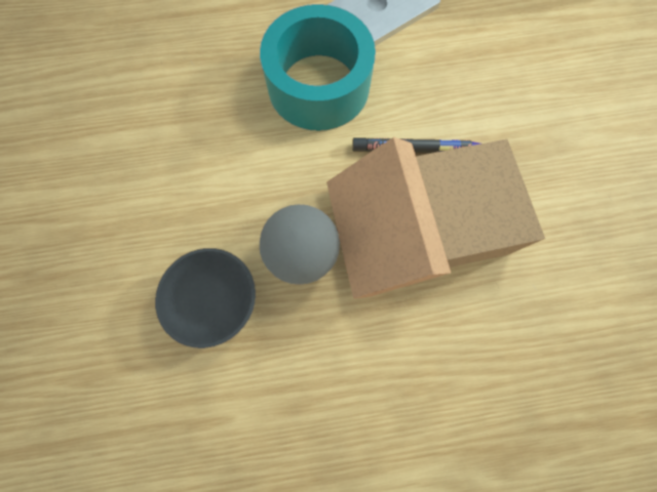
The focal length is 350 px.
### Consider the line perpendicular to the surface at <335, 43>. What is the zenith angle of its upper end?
Approx. 90°

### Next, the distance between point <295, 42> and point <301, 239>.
Approx. 0.22 m

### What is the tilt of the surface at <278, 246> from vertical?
Approx. 60°

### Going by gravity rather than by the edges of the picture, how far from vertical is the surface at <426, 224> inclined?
Approx. 48°

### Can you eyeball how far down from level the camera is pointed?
Approx. 76°

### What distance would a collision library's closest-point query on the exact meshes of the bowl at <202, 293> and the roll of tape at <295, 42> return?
Approx. 0.15 m

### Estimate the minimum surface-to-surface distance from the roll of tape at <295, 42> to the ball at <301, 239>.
Approx. 0.10 m

